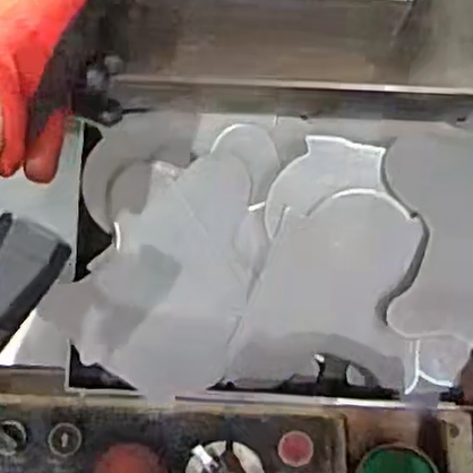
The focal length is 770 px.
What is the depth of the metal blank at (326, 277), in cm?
51.8
